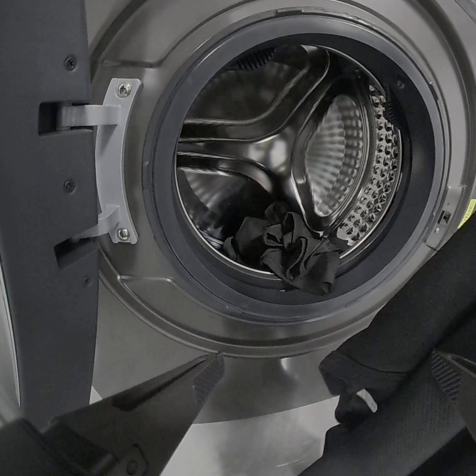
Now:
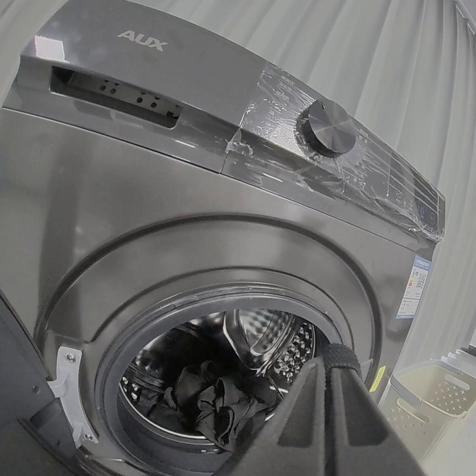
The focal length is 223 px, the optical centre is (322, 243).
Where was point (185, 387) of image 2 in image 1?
[248, 231]
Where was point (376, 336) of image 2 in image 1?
[471, 151]
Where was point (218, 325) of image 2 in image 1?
[284, 171]
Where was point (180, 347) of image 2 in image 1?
[241, 197]
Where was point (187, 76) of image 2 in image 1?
out of view
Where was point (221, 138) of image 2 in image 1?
out of view
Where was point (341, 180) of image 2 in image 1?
out of view
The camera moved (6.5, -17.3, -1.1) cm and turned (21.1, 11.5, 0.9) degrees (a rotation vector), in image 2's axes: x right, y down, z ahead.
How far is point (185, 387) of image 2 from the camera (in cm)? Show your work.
Match in image 1: (248, 231)
Lens distortion: too large to triangulate
Depth ≈ 35.8 cm
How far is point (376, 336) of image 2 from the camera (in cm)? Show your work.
Match in image 1: (471, 151)
Lens distortion: too large to triangulate
Depth ≈ 34.0 cm
